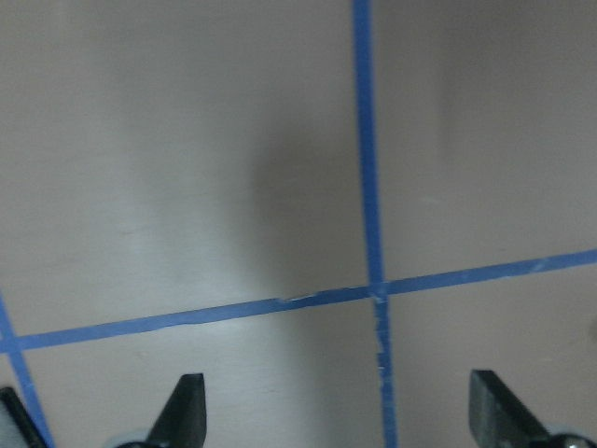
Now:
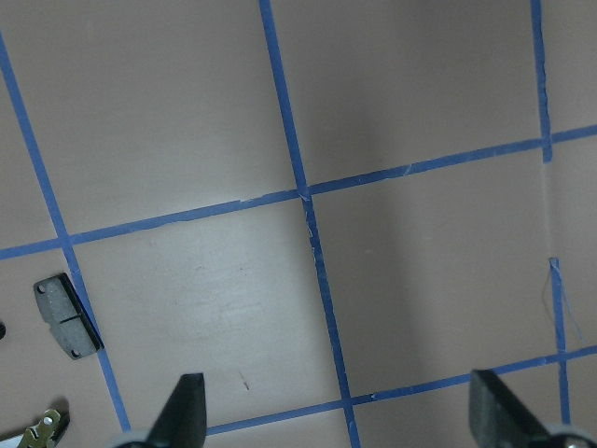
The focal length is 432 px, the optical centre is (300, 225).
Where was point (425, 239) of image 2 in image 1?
[546, 361]
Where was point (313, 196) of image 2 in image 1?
[392, 296]
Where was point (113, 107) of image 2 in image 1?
[82, 150]
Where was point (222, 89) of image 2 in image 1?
[264, 130]
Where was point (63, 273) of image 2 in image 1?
[8, 389]
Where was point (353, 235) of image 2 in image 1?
[442, 353]
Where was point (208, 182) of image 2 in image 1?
[232, 270]
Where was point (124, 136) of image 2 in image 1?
[101, 196]
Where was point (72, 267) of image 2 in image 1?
[21, 379]
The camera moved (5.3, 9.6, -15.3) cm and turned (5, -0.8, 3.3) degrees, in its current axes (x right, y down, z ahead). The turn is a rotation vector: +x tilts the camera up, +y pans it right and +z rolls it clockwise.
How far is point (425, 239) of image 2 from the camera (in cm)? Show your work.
In image 1: (546, 361)
Lens distortion: small
Corrected for the turn = (546, 361) rotated by (-5, 0.8, -3.3) degrees = (571, 390)
Disparity in y = 390 - 239 = 151 px
Pixels from centre = 390 - 225 = 165 px
Depth = (focal length · move down - pixels from centre · move ahead) / disparity = (432 · 9.6 - 165 · (-15.3)) / 151 = (4147.2 - (-2524.5)) / 151 = 6671.7 / 151 = 44.2 cm
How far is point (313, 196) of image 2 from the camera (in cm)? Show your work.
In image 1: (392, 296)
Lens distortion: small
Corrected for the turn = (392, 296) rotated by (-5, 0.8, -3.3) degrees = (405, 330)
Disparity in y = 330 - 196 = 134 px
Pixels from centre = 330 - 225 = 105 px
Depth = (focal length · move down - pixels from centre · move ahead) / disparity = (432 · 9.6 - 105 · (-15.3)) / 134 = (4147.2 - (-1606.5)) / 134 = 5753.7 / 134 = 42.9 cm
